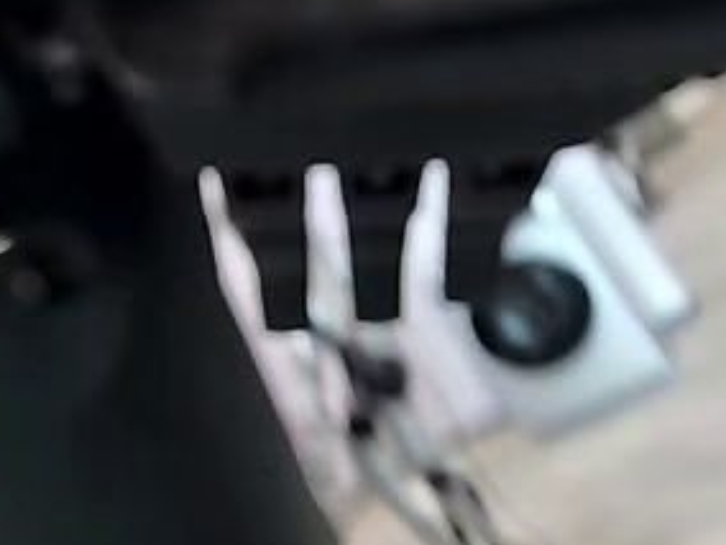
How far does pixel [584, 121] lie from the point of view of this shot, in millimetres?
68 mm
Depth to pixel [44, 208], please. (in millimetres)
59 mm
What's the depth to pixel [308, 24], in millimetres?
52 mm
What's the spatial distance between pixel [205, 377] and pixel [308, 24], in millimetres?
33 mm
